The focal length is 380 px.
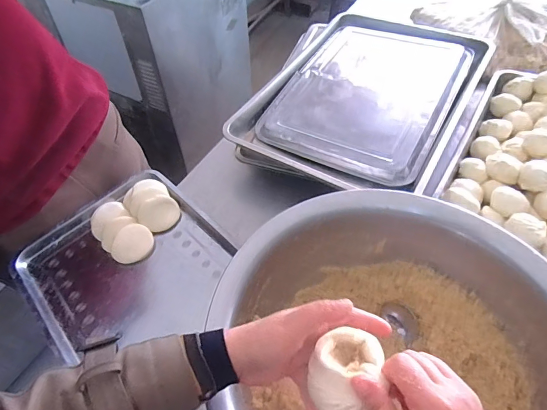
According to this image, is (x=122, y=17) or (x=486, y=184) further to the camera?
(x=122, y=17)

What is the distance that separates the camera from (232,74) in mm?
1561

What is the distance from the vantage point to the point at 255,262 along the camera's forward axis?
20.75 inches

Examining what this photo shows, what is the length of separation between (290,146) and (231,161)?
0.486 ft

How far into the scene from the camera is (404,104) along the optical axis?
81.5 centimetres

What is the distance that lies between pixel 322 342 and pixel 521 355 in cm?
33.8

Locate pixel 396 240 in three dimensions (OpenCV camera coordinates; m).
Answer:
(0.186, 0.053, 0.617)

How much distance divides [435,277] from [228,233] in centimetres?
35.1

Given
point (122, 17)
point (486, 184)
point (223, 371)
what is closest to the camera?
point (223, 371)

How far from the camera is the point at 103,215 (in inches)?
29.16

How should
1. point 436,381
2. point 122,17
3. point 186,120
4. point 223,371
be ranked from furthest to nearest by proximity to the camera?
point 186,120 > point 122,17 > point 223,371 > point 436,381

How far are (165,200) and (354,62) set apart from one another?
1.839 feet

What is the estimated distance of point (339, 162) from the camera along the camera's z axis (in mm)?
757

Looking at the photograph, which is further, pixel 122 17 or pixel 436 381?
pixel 122 17

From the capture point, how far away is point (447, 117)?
80.6 centimetres

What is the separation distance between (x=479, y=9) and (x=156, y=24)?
35.63 inches

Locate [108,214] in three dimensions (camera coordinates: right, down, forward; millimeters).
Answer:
(-329, 19, 737)

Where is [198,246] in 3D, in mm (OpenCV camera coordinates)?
(-143, 77, 722)

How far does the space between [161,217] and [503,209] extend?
609 millimetres

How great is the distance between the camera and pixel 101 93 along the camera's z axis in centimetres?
77.8

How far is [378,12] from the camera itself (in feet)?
4.266

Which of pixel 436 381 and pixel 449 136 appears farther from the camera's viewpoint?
pixel 449 136

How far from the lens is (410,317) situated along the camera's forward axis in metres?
0.586
